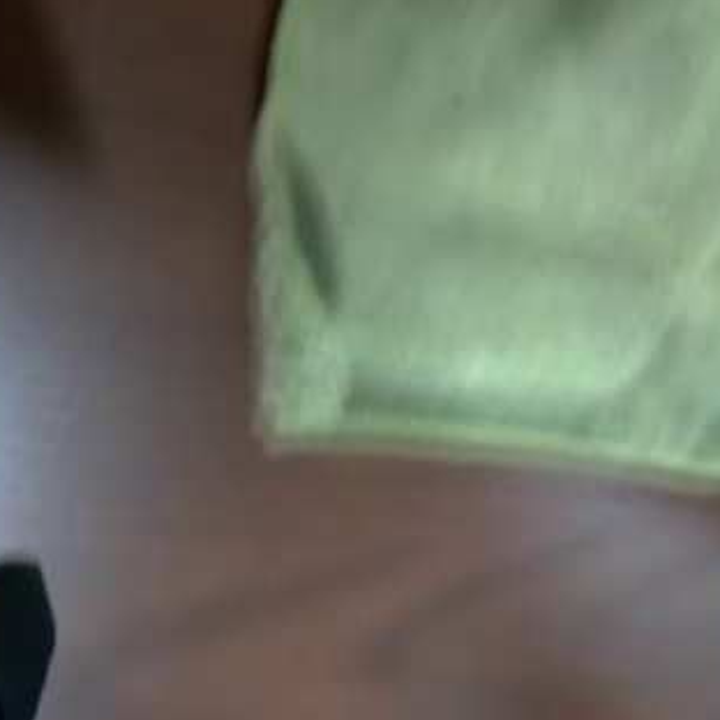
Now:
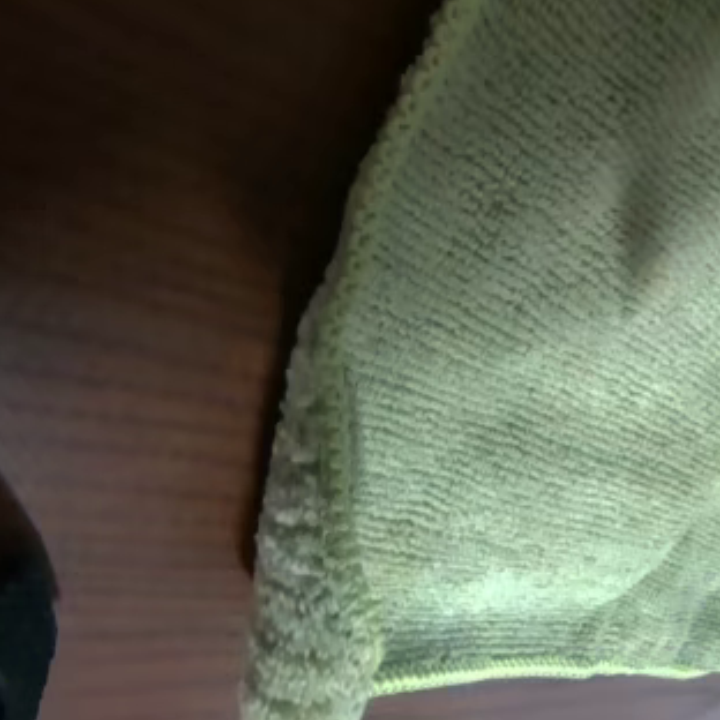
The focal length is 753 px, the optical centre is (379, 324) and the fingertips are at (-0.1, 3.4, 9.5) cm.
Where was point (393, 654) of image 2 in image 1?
[391, 402]
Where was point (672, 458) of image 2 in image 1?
[629, 252]
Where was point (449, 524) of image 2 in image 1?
[420, 298]
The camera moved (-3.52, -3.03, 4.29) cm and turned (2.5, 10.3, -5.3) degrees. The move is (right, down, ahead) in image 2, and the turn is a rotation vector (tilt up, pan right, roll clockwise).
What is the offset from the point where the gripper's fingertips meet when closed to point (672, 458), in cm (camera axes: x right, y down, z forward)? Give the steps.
In image 1: (629, 252)
Lens distortion: small
Without the rotation = (629, 252) rotated by (-2.5, -10.3, 5.3) degrees = (489, 304)
Parallax in x = 489 − 672 = -183 px
Pixels from centre = 489 − 379 = 110 px
Depth = (focal length × move right − pixels from centre × move ahead) ÷ parallax = (753 × (-3.52) − 110 × 4.29) ÷ (-183) = (-2650.56 − 471.9) ÷ (-183) = -3122.46 ÷ (-183) = 17.1 cm
Right of the camera = (x − centre x) × depth ÷ focal length = (672 − 379) × 17.1 ÷ 753 = 6.7 cm
Down from the camera = (y − centre y) × depth ÷ focal length = (458 − 324) × 17.1 ÷ 753 = 3.0 cm
From the fingertips = (right, down, depth) − fingertips = (6.7, 3.0, 17.1) − (-0.1, 3.4, 9.5) = (6.8, -0.4, 7.6) cm
Between the fingers? no
